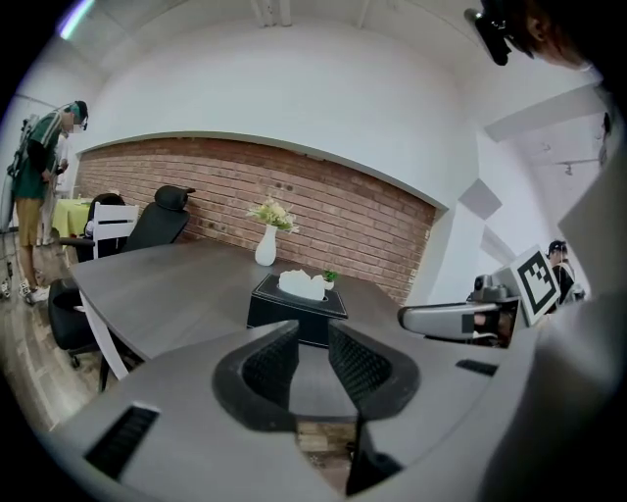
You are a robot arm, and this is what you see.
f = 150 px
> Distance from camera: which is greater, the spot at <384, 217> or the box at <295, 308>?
spot at <384, 217>
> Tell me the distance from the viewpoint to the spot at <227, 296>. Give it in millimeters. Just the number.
377
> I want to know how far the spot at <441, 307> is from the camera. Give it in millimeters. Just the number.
118
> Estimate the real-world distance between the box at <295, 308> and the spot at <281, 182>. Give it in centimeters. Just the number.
79.3
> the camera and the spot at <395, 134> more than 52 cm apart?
yep
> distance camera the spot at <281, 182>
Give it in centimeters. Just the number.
84.8
